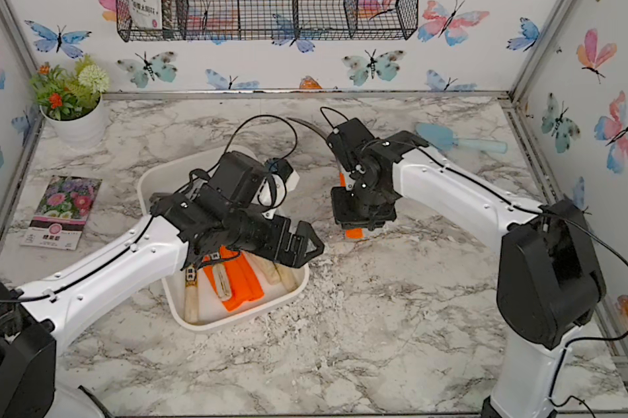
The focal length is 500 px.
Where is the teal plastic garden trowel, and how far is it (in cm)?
(444, 138), 114.9 cm
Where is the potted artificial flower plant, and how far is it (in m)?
(71, 104), 1.022 m
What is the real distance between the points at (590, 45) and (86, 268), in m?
1.040
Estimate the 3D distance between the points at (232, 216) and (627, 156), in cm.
74.8
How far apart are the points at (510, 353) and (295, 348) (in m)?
0.363
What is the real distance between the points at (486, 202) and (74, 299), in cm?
44.0
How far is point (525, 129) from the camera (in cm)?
123.3
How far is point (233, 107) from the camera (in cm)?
121.8
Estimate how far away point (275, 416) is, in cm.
79.1
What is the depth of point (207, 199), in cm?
64.3
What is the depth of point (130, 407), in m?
0.801
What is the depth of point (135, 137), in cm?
115.9
